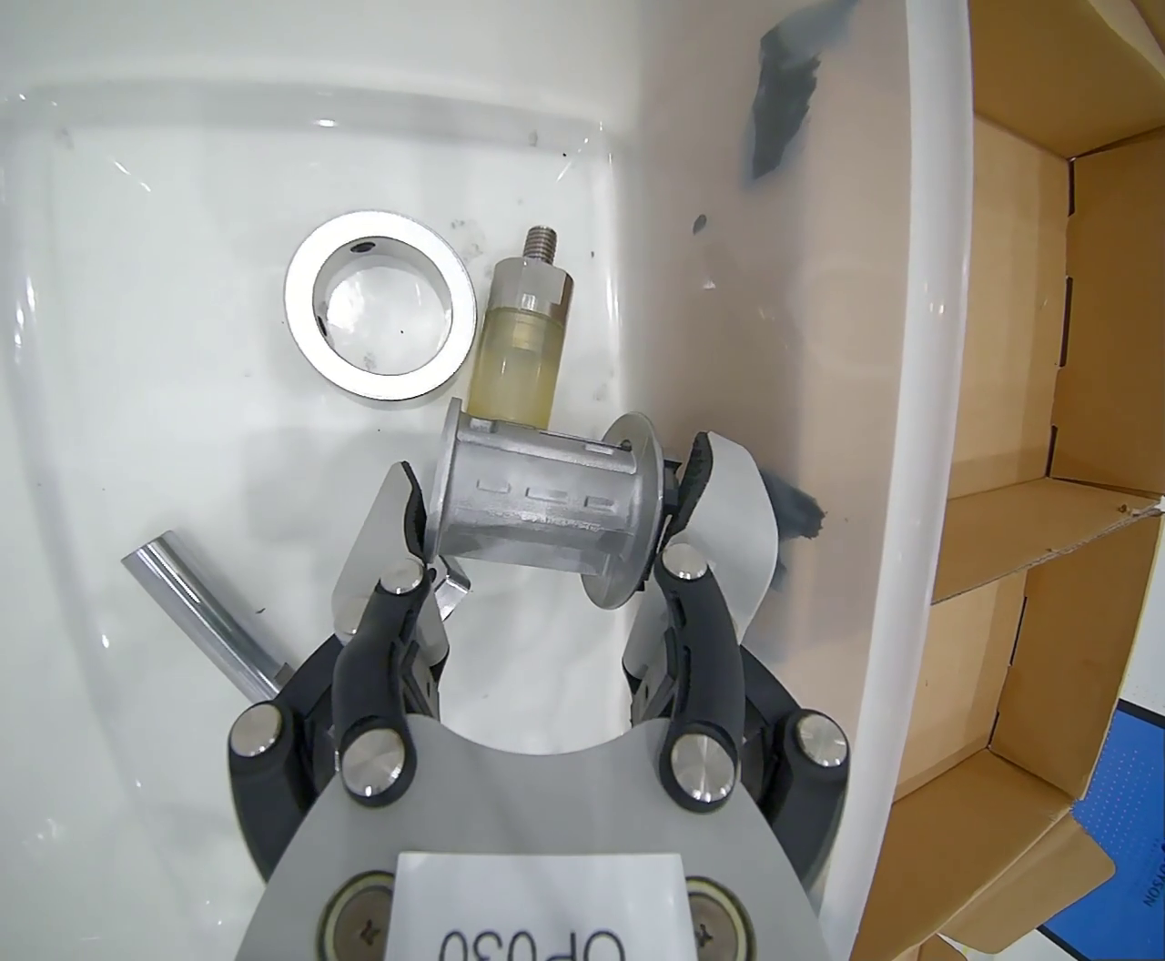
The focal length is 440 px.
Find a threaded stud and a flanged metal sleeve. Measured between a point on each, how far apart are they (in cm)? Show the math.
Threaded stud: at (517, 353), depth ~ 12.1 cm
Flanged metal sleeve: at (546, 535), depth ~ 10.7 cm
Offset across the image ~ 4.8 cm
Depth offset = 12.1 - 10.7 = 1.4 cm
Distance = sqrt(offset across the image**2 + depth offset**2) = sqrt(4.8**2 + 1.4**2) = 5.0 cm
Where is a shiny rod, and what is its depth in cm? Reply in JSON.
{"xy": [195, 602], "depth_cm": 11.9}
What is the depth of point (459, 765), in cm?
6.1
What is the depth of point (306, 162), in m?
0.116
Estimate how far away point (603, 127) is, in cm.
13.5
